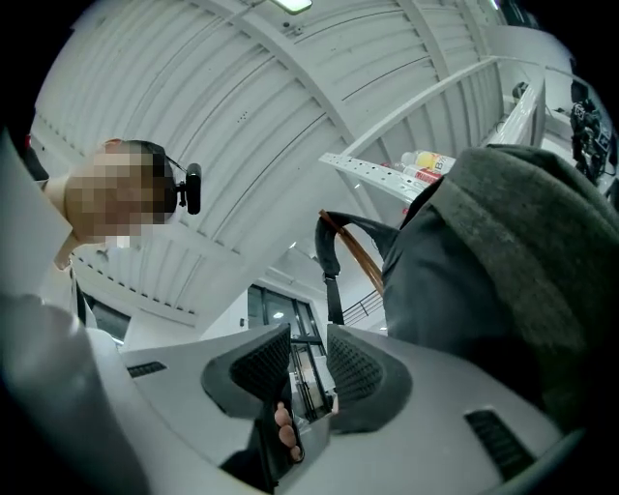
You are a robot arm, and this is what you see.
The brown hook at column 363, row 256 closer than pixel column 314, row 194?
Yep
